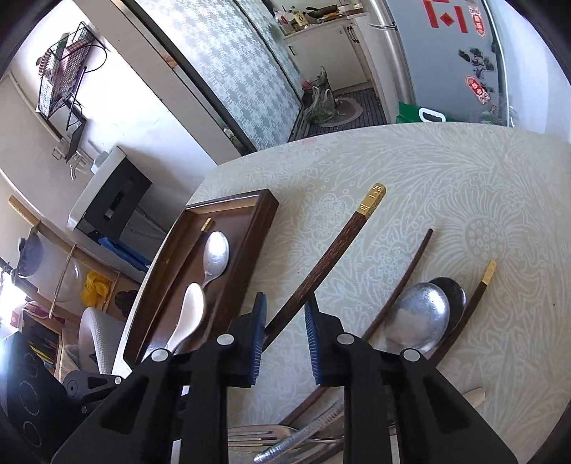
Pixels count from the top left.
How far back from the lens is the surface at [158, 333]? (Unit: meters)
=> Its depth is about 0.241 meters.
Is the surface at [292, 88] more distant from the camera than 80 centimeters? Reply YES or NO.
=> YES
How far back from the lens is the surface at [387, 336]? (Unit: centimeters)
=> 13.2 centimeters, roughly.
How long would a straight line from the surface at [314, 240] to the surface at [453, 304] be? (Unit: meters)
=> Approximately 0.141 meters.
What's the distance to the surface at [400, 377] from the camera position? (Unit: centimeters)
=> Close to 6.0 centimeters.
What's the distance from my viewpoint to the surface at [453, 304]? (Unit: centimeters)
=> It's 10.7 centimeters away.
